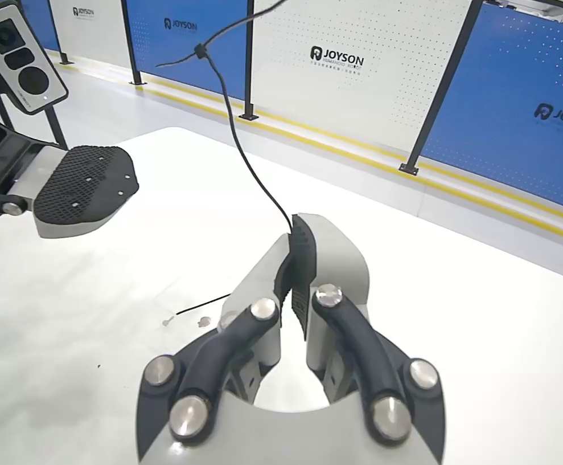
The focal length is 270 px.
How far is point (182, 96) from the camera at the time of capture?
269.2 centimetres

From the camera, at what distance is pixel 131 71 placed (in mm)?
3135

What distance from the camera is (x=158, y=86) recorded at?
2.87 metres

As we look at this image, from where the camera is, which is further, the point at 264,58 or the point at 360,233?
the point at 264,58

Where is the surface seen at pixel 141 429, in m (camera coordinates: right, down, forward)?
(-0.032, 0.045, 0.065)

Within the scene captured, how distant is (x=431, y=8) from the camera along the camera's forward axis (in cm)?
135.3

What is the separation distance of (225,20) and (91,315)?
2.51 meters

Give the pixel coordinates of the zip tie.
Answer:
(238, 144)

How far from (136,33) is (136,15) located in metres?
0.17

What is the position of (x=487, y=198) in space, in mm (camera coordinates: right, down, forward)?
(1377, -210, 1690)

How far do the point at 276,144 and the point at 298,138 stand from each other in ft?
0.70

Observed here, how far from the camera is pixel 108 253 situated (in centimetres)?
34.9

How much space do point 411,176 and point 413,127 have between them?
13.29 inches

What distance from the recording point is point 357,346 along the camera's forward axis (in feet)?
0.23

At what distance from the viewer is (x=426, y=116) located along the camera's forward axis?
168.1 cm

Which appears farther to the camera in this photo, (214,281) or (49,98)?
(214,281)

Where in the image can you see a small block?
(198, 52)

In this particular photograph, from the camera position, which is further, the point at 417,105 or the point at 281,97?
the point at 281,97

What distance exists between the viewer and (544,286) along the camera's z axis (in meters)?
0.36
